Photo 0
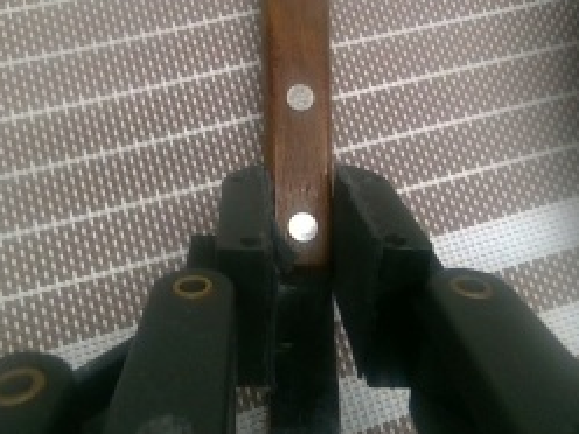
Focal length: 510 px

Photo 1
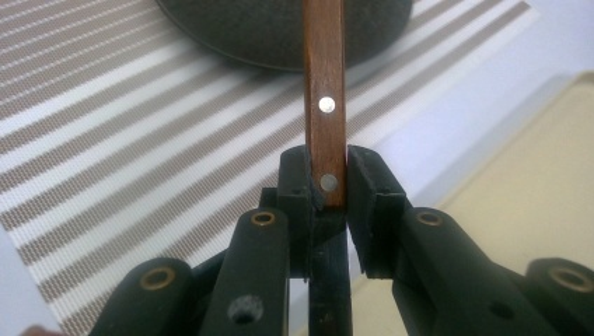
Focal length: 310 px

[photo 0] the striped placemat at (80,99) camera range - 4.3in
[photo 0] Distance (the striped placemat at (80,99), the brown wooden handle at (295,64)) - 1.9in
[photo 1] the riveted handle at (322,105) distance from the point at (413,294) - 2.4in
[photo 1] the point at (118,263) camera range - 6.3in
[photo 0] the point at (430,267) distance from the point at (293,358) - 1.2in
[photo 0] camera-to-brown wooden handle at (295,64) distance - 3.9in
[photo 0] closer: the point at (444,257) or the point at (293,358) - the point at (293,358)
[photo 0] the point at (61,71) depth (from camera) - 4.3in
